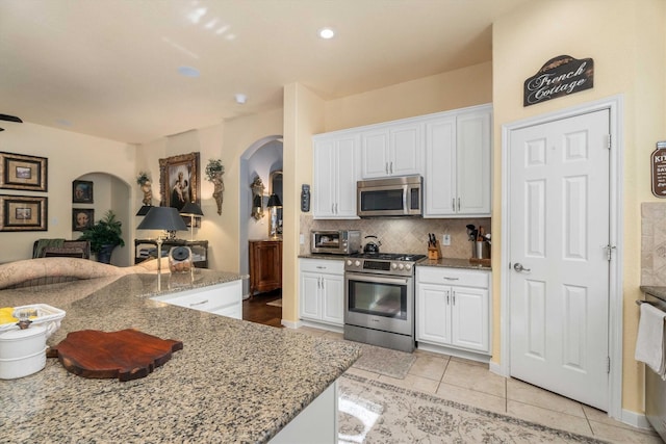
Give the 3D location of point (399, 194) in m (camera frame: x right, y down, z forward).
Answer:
(0.71, -0.29, 3.46)

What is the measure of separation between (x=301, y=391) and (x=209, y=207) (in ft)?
17.4

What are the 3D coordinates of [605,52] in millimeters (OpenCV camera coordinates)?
(1848, -1152, 2180)

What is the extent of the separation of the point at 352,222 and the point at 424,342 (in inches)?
68.5

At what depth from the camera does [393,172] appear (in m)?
3.59

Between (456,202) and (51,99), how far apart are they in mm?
5439

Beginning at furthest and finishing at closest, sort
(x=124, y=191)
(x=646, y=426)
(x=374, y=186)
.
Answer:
(x=124, y=191) → (x=374, y=186) → (x=646, y=426)

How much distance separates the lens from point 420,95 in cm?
388

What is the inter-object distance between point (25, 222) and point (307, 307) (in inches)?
208

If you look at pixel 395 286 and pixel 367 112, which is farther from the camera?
pixel 367 112

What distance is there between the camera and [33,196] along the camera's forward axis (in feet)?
18.3

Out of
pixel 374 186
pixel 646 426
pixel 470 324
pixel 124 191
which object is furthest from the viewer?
pixel 124 191

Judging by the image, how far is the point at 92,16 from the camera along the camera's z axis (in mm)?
2646

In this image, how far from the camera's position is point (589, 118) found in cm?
222

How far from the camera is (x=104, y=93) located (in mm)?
4191

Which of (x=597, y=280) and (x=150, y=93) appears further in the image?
(x=150, y=93)

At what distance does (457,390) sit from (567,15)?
291 cm

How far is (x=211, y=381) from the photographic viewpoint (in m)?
0.83

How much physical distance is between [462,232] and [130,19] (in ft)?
12.2

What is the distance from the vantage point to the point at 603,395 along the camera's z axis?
2.15m

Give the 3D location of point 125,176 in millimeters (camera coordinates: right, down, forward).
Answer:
(-4319, -953, 6676)

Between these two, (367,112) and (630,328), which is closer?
(630,328)

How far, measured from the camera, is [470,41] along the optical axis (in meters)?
3.05
